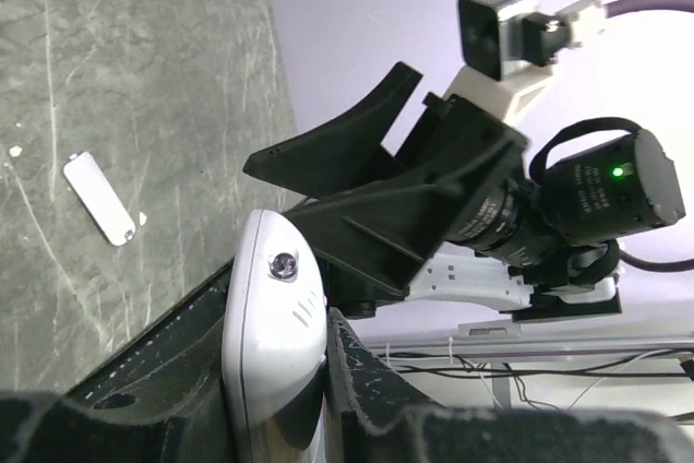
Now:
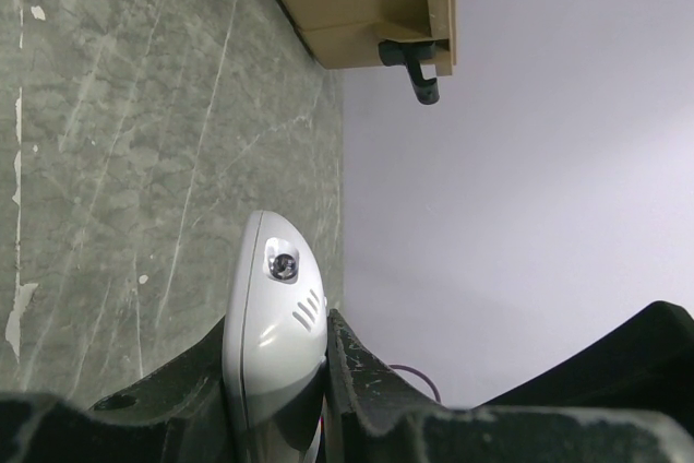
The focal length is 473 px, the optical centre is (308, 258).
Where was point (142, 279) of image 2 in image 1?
[13, 151]
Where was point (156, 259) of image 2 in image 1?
[26, 126]
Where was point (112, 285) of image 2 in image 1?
out of view
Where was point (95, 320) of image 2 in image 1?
out of view
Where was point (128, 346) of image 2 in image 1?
[21, 225]
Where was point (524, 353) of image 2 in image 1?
hidden
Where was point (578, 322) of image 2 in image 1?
[542, 113]
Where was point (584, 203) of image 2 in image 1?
out of view
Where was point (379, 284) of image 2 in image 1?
[333, 115]
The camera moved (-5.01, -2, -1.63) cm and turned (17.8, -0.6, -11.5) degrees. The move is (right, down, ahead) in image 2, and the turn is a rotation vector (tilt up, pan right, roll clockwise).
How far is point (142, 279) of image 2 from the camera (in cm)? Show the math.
In image 1: (13, 151)
Lens distortion: small
Without the rotation = (13, 151) rotated by (-17.8, 0.6, 11.5) degrees = (43, 246)
Disparity in x = 43 - 142 = -99 px
Pixels from centre = 43 - 308 = -265 px
Depth = (focal length · move right - pixels from centre · move ahead) / disparity = (473 · (-5.01) - (-265) · (-1.63)) / (-99) = (-2369.73 - 431.95) / (-99) = -2801.68 / (-99) = 28.3 cm
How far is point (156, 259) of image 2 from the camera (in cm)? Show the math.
In image 1: (26, 126)
Lens distortion: small
Without the rotation = (26, 126) rotated by (-17.8, 0.6, 11.5) degrees = (63, 226)
Disparity in x = 63 - 156 = -93 px
Pixels from centre = 63 - 308 = -245 px
Depth = (focal length · move right - pixels from centre · move ahead) / disparity = (473 · (-5.01) - (-245) · (-1.63)) / (-93) = (-2369.73 - 399.35) / (-93) = -2769.08 / (-93) = 29.8 cm
